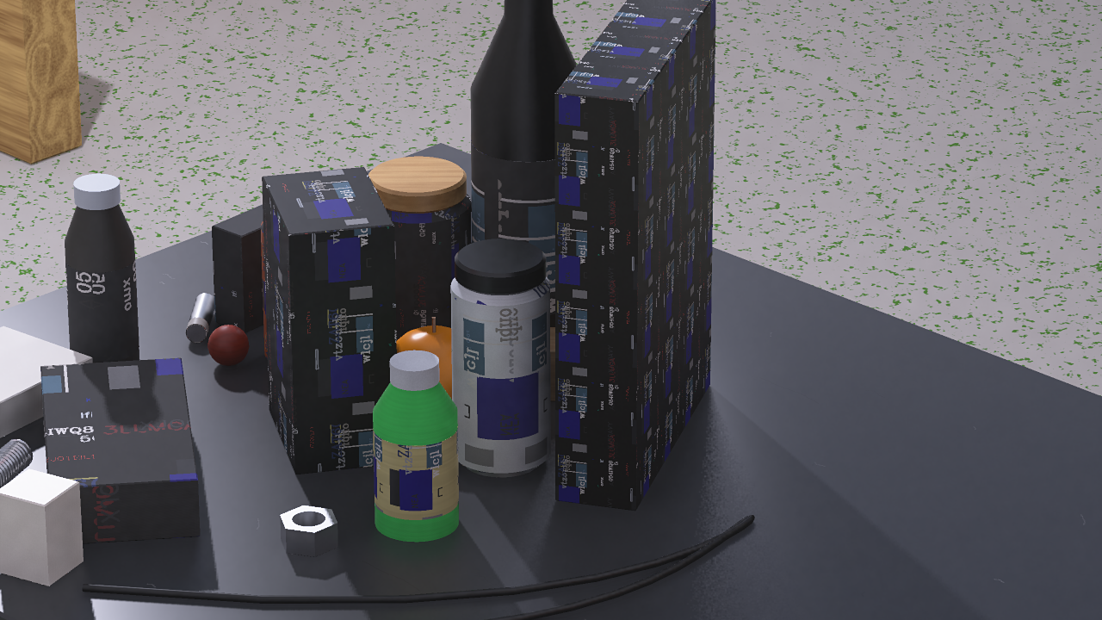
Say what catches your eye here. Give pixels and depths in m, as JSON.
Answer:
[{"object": "ball", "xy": [228, 345], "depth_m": 2.912}, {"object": "nut", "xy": [309, 530], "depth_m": 2.677}]

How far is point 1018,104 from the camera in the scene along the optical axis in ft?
17.843

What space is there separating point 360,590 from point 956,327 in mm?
2277

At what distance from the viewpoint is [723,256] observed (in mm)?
3090

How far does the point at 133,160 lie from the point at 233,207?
0.628 ft

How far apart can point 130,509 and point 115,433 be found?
0.072m

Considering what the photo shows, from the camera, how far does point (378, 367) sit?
2765 millimetres

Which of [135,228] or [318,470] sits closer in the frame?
[318,470]

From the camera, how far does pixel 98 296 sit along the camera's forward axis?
287.9cm

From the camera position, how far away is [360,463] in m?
2.790

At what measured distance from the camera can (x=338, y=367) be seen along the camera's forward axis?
9.050ft

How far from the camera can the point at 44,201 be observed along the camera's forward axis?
16.955 feet

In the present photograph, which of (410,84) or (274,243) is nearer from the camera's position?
(274,243)

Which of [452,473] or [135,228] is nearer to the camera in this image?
[452,473]

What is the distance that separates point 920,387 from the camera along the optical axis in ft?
9.507

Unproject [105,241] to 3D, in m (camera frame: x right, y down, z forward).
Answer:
(-0.289, -0.044, 2.867)

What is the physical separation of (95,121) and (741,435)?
8.745 feet

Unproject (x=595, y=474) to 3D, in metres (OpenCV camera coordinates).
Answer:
(0.027, 0.101, 2.734)
